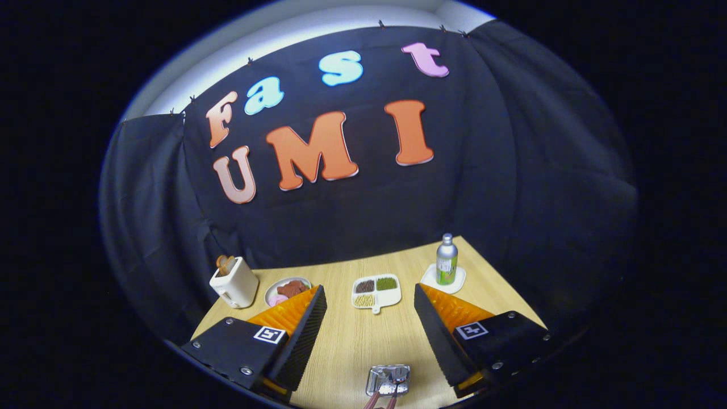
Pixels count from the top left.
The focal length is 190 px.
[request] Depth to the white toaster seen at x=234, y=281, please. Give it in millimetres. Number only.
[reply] 511
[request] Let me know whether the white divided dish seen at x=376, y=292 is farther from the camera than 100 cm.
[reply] no
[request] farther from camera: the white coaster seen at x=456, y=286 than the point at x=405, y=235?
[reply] no
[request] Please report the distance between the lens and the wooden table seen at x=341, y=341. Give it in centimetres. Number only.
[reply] 37.6
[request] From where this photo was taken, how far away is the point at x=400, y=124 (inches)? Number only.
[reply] 24.7
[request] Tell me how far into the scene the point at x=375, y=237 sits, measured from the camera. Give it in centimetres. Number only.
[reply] 84.0
